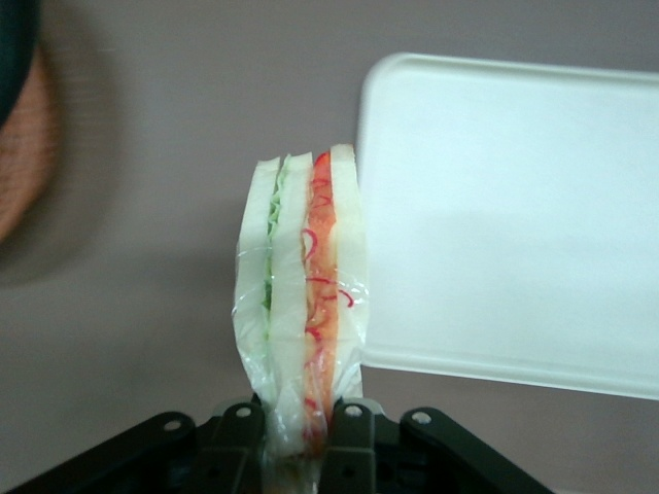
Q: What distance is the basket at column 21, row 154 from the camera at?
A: ~0.311 m
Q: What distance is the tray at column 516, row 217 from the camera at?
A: ~0.335 m
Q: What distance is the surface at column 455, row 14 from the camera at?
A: ~0.318 m
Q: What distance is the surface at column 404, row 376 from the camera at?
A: ~0.364 m
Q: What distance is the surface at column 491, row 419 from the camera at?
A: ~0.366 m
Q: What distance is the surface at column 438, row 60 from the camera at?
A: ~0.320 m
